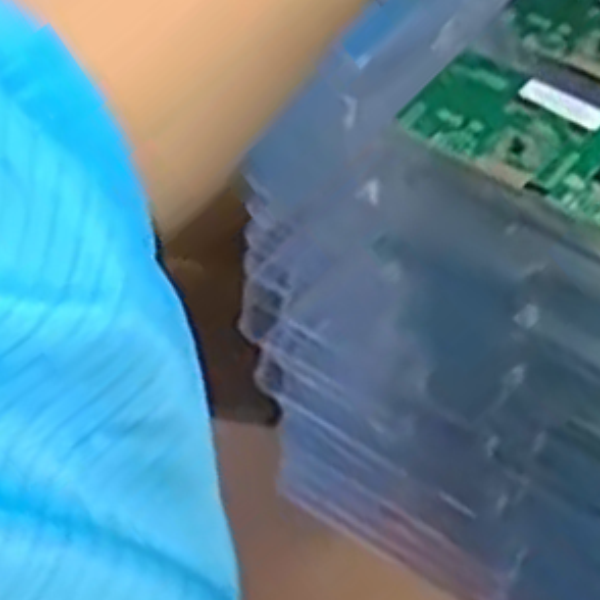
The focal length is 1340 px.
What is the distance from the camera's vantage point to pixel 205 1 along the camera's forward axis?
0.35 metres

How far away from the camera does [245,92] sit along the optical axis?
36.8 cm

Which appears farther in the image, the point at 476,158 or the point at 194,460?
the point at 476,158

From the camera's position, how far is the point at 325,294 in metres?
0.48

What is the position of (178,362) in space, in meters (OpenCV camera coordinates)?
(-0.025, 0.013, 0.280)

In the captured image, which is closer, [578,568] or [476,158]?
[476,158]

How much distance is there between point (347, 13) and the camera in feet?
1.22

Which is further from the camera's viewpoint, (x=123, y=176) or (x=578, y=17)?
(x=578, y=17)

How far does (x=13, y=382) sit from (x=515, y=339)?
0.650ft

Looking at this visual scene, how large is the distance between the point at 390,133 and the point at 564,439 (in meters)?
0.11

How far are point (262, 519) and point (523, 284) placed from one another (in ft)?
2.43

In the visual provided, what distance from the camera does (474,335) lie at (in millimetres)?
424

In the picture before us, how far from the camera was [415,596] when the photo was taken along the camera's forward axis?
41.32 inches

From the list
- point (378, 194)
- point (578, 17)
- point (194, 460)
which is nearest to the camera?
point (194, 460)

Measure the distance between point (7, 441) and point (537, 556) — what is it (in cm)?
27.9

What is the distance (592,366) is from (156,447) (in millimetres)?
166

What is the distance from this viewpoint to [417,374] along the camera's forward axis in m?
0.47

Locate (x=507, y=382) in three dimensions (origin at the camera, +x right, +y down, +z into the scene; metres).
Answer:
(0.067, 0.027, 0.428)

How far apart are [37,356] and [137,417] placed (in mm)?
29

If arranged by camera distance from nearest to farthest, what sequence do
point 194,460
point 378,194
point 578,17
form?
point 194,460, point 378,194, point 578,17

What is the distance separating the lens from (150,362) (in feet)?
0.90

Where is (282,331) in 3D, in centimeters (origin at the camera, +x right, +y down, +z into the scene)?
(-0.6, 1.2, 50.2)

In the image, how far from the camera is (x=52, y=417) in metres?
0.26
